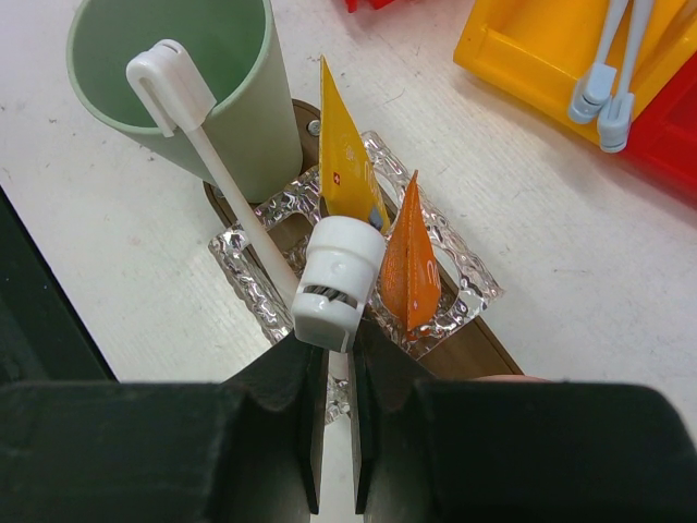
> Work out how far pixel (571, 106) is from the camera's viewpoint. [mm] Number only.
248
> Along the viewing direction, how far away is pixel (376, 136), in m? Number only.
0.207
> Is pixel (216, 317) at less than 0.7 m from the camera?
Yep
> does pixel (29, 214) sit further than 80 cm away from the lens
Nope
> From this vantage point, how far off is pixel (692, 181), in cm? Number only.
25.5
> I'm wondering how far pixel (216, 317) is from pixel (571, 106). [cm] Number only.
26.7
